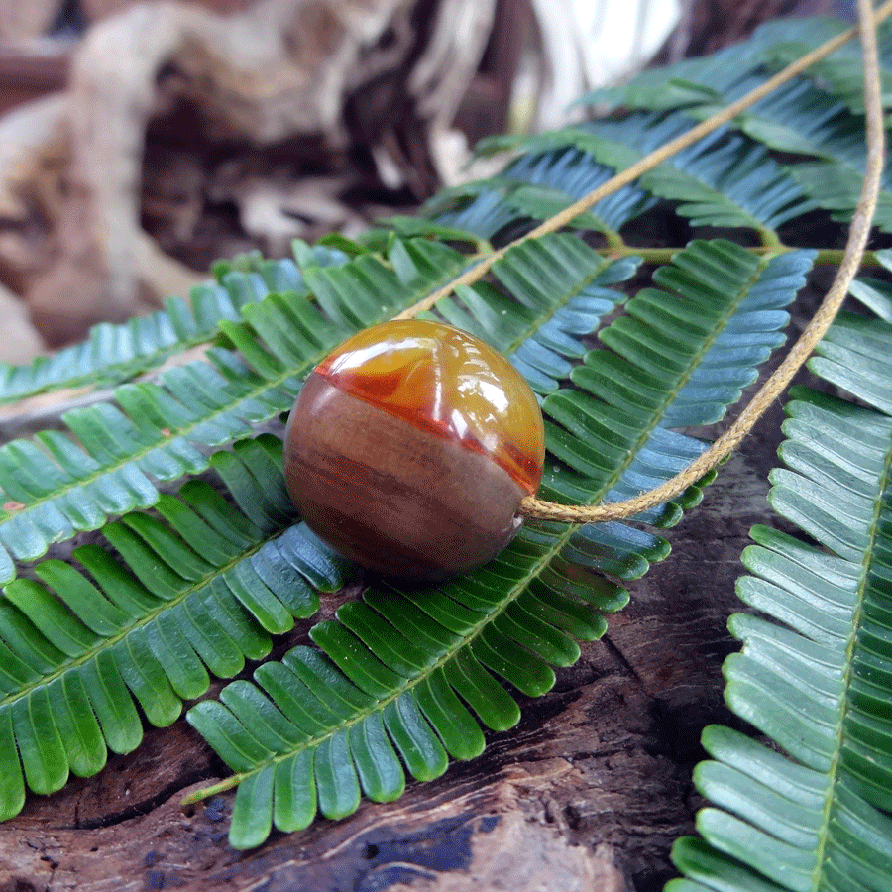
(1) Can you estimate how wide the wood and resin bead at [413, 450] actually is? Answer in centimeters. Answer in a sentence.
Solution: Measured across, the wood and resin bead at [413, 450] comes to 2.5 cm.
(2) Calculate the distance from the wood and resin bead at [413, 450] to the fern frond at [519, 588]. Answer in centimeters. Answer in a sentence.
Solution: The distance separating the wood and resin bead at [413, 450] and the fern frond at [519, 588] is roughly 1.8 cm.
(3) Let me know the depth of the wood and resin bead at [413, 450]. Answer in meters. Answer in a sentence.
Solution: Relative to the camera, the wood and resin bead at [413, 450] sits at a depth of 0.093 m.
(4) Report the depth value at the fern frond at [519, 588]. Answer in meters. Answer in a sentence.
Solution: Relative to the camera, the fern frond at [519, 588] sits at a depth of 0.100 m.
